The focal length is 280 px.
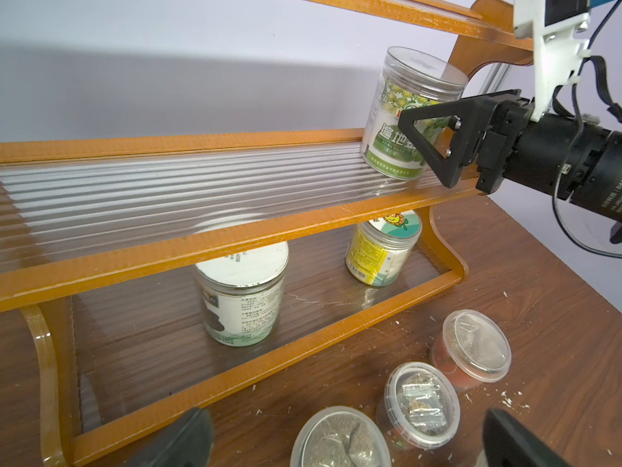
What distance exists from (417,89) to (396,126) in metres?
0.036

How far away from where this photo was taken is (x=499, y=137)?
21.4 centimetres

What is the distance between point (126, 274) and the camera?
18.1 centimetres

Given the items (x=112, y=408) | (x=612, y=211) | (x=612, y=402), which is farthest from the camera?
(x=612, y=402)

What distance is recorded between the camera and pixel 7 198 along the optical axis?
0.209m

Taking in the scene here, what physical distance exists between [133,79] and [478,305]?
0.565 meters

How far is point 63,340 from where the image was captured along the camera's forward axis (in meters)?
0.268

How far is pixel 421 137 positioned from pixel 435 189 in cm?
7.1

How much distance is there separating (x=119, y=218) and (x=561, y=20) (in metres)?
0.335

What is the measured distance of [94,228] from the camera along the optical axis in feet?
0.673

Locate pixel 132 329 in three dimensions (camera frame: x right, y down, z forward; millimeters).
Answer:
(-182, 94, 314)

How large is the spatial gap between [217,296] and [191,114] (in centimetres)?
31.5

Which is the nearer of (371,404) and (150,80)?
(371,404)

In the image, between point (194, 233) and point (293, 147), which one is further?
point (293, 147)

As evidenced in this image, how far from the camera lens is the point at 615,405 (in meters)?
0.327

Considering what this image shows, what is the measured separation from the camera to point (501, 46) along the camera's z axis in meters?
0.308

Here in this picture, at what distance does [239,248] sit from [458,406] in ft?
0.766

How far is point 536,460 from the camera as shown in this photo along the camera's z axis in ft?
0.192

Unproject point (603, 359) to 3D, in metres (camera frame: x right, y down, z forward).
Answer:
(0.445, 0.178, 0.374)

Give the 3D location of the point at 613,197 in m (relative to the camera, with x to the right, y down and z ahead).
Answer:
(0.226, -0.026, 0.189)

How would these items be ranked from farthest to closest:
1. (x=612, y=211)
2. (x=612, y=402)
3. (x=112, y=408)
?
(x=612, y=402) → (x=112, y=408) → (x=612, y=211)

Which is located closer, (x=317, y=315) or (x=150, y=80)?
(x=317, y=315)

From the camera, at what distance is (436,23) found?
215mm
